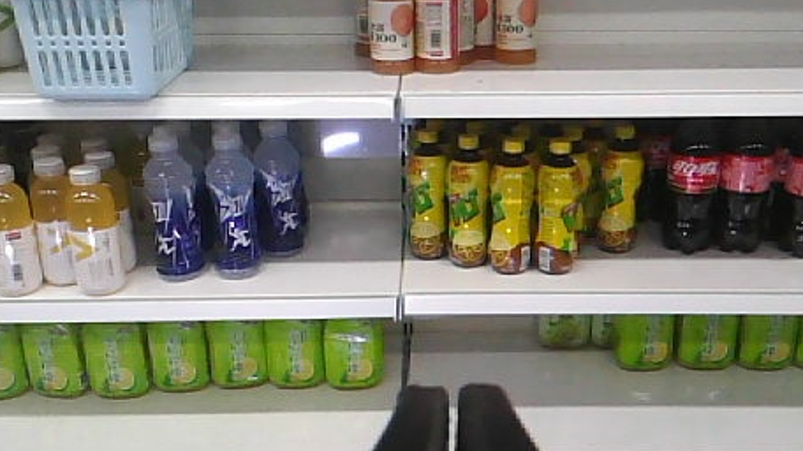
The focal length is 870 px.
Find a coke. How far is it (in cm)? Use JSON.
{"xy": [694, 152], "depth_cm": 115.7}
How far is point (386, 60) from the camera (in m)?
1.245
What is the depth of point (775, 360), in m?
1.325
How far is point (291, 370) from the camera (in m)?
1.486
